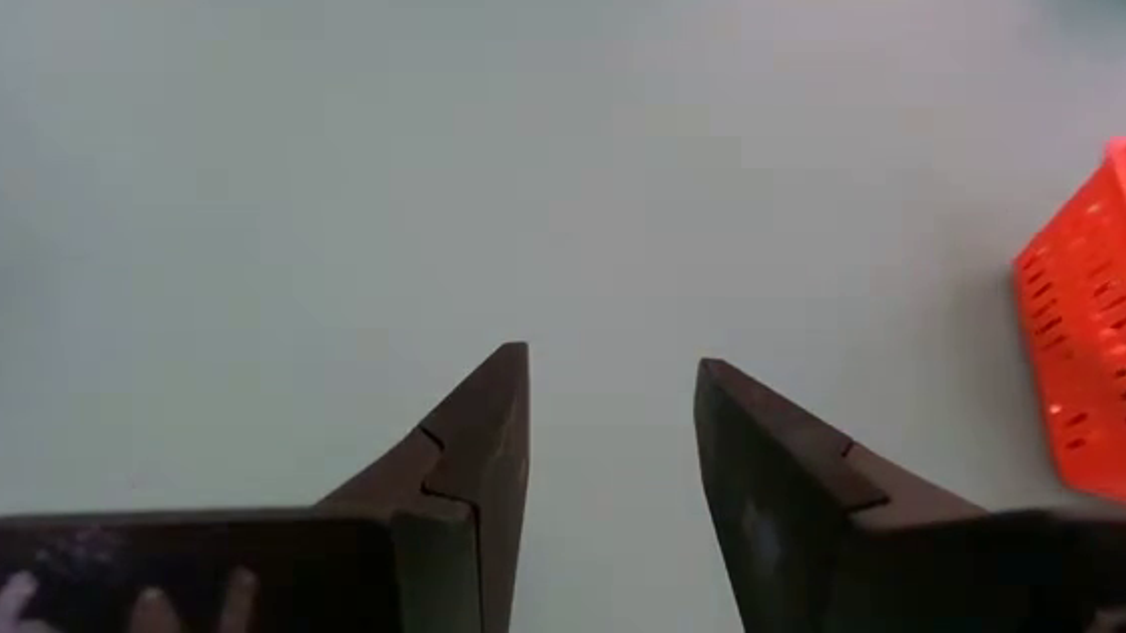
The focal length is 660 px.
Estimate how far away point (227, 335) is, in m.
0.160
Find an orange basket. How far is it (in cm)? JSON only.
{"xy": [1102, 265], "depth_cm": 19.7}
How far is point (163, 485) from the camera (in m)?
0.140
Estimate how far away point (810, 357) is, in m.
0.200
